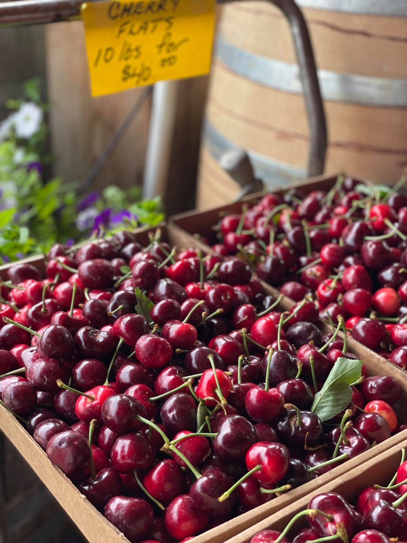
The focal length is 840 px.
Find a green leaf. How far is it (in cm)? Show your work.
Pixel: (337, 389)
Edge pixels: (319, 418), (354, 360)
Size in the image = √((354 - 319)² + (418 - 360)²) = 68 px
Real size ≈ 4.1 cm
Depth = focal length · real size / size in the image = 840 · 4.1 / 68 = 50.6 cm
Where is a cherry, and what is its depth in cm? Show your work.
Pixel: (212, 492)
Edge pixels: (208, 467), (216, 515)
Size in the image = √((216 - 208)² + (515 - 467)²) = 49 px
Real size ≈ 2.6 cm
Depth = focal length · real size / size in the image = 840 · 2.6 / 49 = 44.6 cm
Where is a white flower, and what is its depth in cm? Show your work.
Pixel: (28, 120)
Edge pixels: (21, 137), (34, 104)
Size in the image = √((34 - 21)² + (137 - 104)²) = 35 px
Real size ≈ 5.1 cm
Depth = focal length · real size / size in the image = 840 · 5.1 / 35 = 122.4 cm
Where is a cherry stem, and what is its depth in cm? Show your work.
Pixel: (90, 447)
Edge pixels: (92, 420), (92, 478)
Size in the image = 478 - 420 = 58 px
Real size ≈ 3.3 cm
Depth = focal length · real size / size in the image = 840 · 3.3 / 58 = 47.8 cm
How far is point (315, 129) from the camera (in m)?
0.83
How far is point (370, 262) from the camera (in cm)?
67.5
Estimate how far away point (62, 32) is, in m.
1.23
